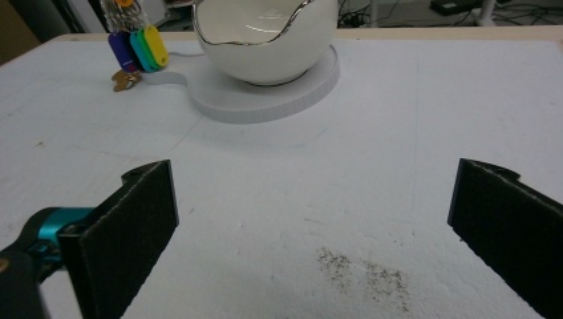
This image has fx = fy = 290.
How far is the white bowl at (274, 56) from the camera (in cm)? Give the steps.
True size ≈ 11.5 cm
Opposite edges: (201, 42), (329, 42)
Size in the image = 329 − 201 = 128 px
Depth = focal length × true size / size in the image = 290 × 11.5 / 128 = 26.1 cm
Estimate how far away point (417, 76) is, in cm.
28.5
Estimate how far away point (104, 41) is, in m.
0.51
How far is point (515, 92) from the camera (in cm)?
24.6
